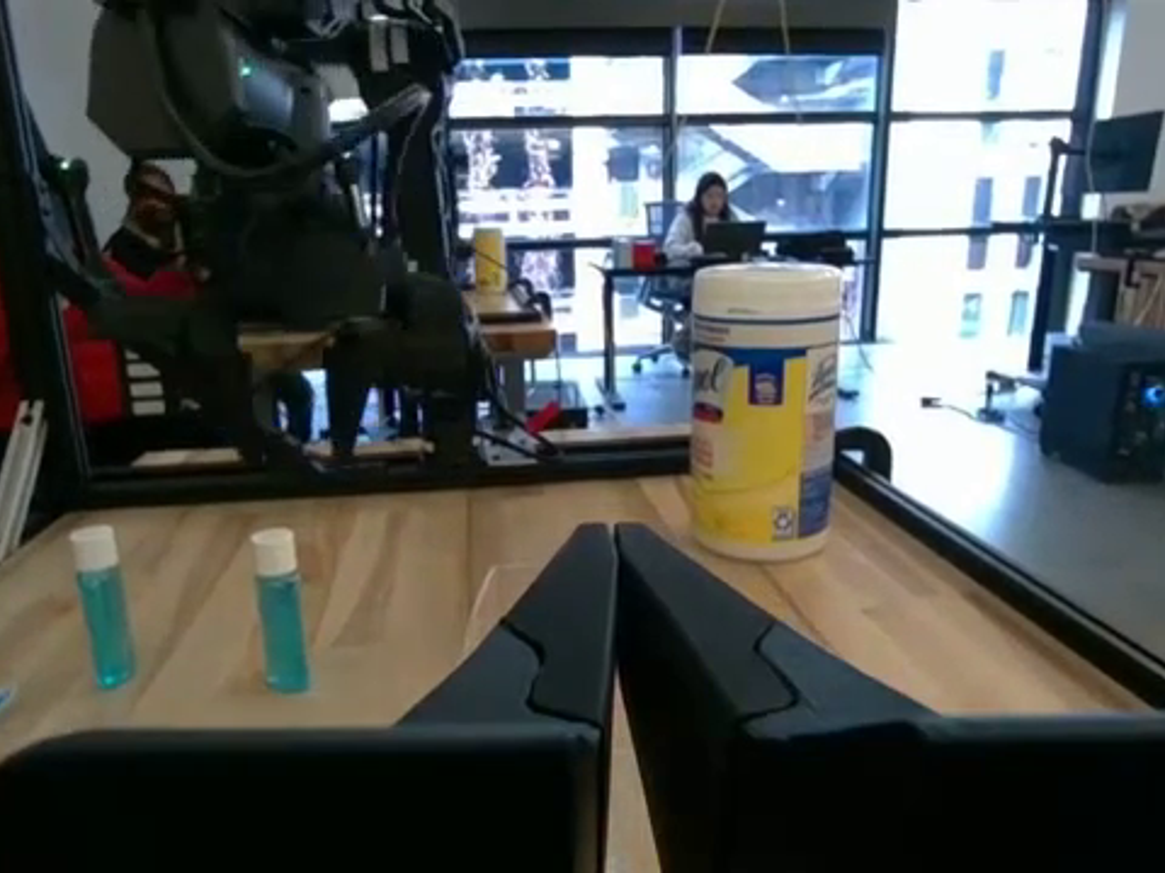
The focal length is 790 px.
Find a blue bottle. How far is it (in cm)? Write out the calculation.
Location: (103, 595)
Endpoints: (90, 527), (119, 684)
Apparent size = sqrt((119 - 90)^2 + (684 - 527)^2) = 160 px
Actual size: about 9.3 cm
Depth = focal length * actual size / apparent size = 790 * 9.3 / 160 = 45.9 cm
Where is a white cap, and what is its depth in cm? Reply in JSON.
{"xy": [275, 558], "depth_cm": 42.3}
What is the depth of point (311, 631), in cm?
50.5
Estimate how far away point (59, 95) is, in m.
3.491
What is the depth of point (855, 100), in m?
4.576
